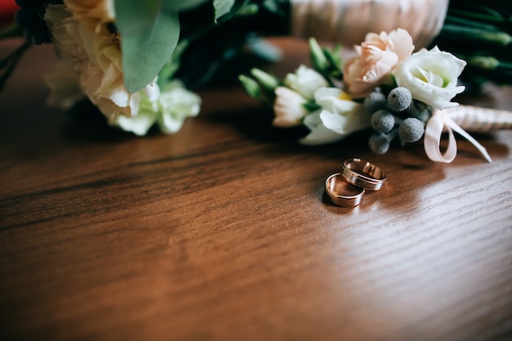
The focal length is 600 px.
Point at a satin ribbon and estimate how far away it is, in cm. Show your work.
Position in the image: (435, 138)
Edge pixels: (426, 127), (491, 161)
Size in pixels = sqrt((491 - 426)^2 + (161 - 127)^2) = 73 px
Real size ≈ 3.5 cm
Depth = focal length * real size / size in pixels = 600 * 3.5 / 73 = 28.8 cm
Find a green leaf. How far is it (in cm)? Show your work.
Position in the image: (148, 50)
Edge pixels: (125, 86), (173, 11)
Size in pixels = sqrt((173 - 125)^2 + (86 - 11)^2) = 89 px
Real size ≈ 3.8 cm
Depth = focal length * real size / size in pixels = 600 * 3.8 / 89 = 25.6 cm
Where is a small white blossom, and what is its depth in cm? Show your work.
Position in the image: (161, 111)
Edge pixels: (111, 124), (199, 98)
Size in pixels = sqrt((199 - 111)^2 + (124 - 98)^2) = 92 px
Real size ≈ 5.0 cm
Depth = focal length * real size / size in pixels = 600 * 5.0 / 92 = 32.6 cm
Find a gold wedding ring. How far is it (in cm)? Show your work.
Position in the image: (363, 174)
Edge pixels: (343, 165), (384, 182)
Size in pixels = sqrt((384 - 343)^2 + (182 - 165)^2) = 44 px
Real size ≈ 2.2 cm
Depth = focal length * real size / size in pixels = 600 * 2.2 / 44 = 30.0 cm
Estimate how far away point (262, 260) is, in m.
0.243
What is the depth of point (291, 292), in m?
0.231
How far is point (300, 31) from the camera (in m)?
0.347
